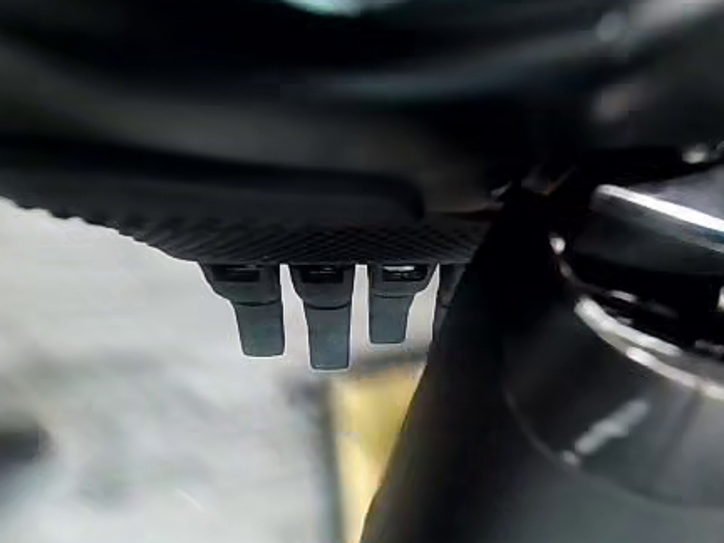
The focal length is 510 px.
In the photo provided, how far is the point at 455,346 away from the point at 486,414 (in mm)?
11

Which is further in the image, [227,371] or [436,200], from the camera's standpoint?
[227,371]

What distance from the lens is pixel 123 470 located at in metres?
0.54

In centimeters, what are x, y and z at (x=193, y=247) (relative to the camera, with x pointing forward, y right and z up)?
(8.2, -2.6, 0.4)

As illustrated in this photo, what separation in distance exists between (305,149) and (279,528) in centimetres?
64.7

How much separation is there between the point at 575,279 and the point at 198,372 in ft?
1.91

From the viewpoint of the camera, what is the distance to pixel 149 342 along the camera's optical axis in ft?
1.87

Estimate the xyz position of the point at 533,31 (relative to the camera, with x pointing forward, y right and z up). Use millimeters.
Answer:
(48, 16, 22)

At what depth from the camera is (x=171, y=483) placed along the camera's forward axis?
55.5cm

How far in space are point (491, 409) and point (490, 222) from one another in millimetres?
27

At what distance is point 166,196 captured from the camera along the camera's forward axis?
0.06 meters

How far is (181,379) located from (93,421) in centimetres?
9.5

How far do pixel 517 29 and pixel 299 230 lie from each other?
38mm

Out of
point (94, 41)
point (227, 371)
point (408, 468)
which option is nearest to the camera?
point (94, 41)

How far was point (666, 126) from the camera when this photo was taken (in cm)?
5.5

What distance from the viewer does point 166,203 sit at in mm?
64

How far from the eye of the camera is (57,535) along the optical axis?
0.50 meters

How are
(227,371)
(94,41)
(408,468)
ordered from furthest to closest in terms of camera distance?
1. (227,371)
2. (408,468)
3. (94,41)

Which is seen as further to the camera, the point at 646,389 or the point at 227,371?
the point at 227,371

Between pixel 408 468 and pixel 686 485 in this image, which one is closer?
pixel 686 485

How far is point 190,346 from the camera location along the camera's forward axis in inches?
23.24

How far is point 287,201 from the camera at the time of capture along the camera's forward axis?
65 mm

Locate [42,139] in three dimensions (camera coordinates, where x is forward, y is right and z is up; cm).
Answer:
(5.7, -3.4, 1.4)
